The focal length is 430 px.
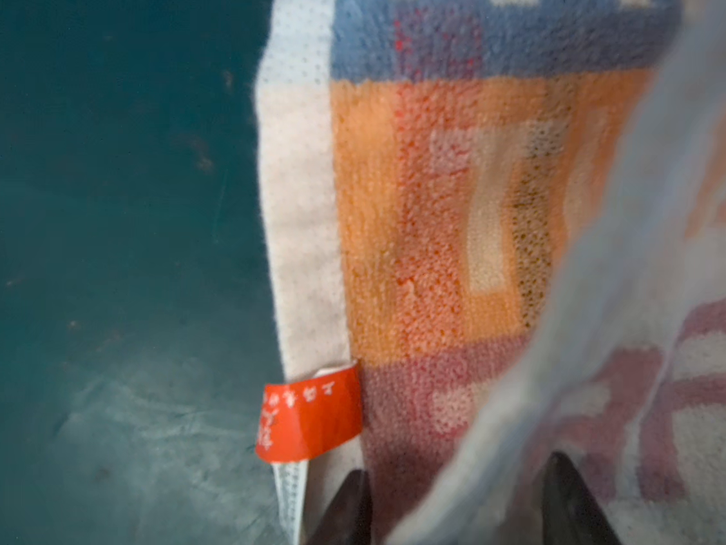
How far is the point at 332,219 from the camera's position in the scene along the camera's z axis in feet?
0.313

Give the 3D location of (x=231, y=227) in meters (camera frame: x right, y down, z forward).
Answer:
(-0.035, -0.012, 0.129)

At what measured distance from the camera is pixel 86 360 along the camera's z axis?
12.8 centimetres

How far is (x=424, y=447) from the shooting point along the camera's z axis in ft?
0.318

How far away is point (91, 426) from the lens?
12.5cm

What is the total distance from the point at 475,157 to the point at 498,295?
3.0 cm

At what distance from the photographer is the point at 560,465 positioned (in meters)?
0.087

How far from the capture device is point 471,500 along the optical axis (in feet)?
0.307

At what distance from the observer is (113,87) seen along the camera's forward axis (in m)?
0.145

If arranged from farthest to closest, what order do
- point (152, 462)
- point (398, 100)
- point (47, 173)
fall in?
1. point (47, 173)
2. point (152, 462)
3. point (398, 100)

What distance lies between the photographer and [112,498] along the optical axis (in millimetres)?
120

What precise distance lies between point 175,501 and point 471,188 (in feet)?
0.326

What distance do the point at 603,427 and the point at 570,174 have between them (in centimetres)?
5.5

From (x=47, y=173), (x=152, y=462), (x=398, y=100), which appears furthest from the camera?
(x=47, y=173)

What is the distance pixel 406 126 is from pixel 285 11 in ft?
0.107

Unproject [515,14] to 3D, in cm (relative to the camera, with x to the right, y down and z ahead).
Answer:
(3.0, -4.8, 7.9)

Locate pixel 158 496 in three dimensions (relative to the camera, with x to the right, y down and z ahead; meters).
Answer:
(-0.047, 0.050, 0.118)

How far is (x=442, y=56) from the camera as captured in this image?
82 mm

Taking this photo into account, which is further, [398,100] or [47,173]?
[47,173]

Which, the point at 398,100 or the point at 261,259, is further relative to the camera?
the point at 261,259

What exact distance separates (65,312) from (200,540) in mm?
66

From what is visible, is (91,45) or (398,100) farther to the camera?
(91,45)

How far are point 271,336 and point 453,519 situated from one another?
0.061 m
